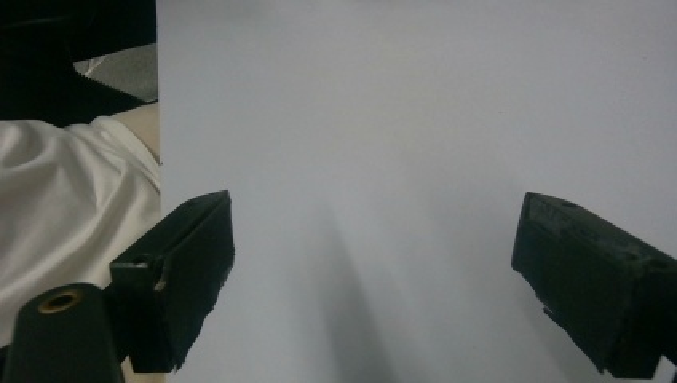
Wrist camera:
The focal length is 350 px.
Determine whether the spot at pixel (48,324) or the spot at pixel (550,367) is closer to the camera.
a: the spot at pixel (550,367)
b: the spot at pixel (48,324)
b
depth of the spot at pixel (186,224)
a: 1.7 centimetres
b: 3.6 centimetres
c: 7.6 centimetres
c
Compute the depth of the spot at pixel (353,335) in camera coordinates.
a: 28.9 centimetres
b: 15.1 centimetres
b
What's the depth to the spot at pixel (465,305)?
a: 27.5 centimetres
b: 15.1 centimetres
b
Give an estimate of the distance between the spot at pixel (581,56) and the spot at pixel (186,224).
a: 135.6 centimetres
b: 26.8 centimetres
c: 46.0 centimetres
d: 79.0 centimetres
b
What depth would a depth sensor at the camera report for the spot at pixel (581,56)?
a: 23.0 centimetres
b: 37.7 centimetres
c: 61.7 centimetres
a
